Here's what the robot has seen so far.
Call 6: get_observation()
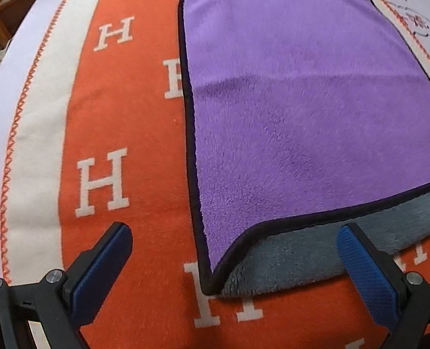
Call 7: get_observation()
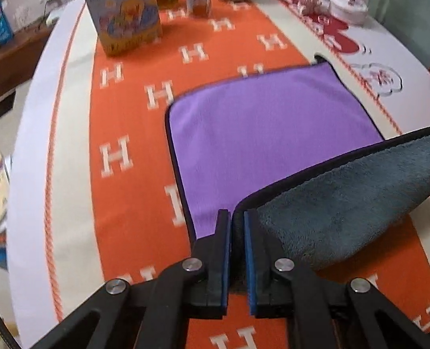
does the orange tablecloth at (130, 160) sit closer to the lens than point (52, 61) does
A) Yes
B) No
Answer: A)
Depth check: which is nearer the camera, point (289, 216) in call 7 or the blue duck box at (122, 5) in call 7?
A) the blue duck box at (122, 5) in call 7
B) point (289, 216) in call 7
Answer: B)
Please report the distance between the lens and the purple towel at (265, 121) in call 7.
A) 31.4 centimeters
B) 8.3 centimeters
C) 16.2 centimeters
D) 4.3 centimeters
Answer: A)
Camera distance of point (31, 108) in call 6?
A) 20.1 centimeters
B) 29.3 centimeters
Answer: A)
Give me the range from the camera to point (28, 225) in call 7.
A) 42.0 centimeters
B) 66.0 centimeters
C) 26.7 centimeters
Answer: C)
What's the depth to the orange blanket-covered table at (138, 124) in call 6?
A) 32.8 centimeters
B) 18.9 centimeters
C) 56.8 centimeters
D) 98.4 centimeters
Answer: B)
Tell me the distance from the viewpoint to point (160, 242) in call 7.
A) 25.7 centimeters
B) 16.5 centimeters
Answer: A)
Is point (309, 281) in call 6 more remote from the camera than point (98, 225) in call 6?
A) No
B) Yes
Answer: A)
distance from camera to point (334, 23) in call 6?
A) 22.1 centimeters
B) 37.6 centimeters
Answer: A)
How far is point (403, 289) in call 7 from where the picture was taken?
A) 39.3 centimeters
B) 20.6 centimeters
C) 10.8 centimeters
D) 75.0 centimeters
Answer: B)
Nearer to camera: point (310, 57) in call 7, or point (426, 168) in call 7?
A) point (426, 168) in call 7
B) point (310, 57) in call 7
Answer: A)
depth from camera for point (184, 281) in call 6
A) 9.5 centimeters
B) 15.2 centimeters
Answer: B)
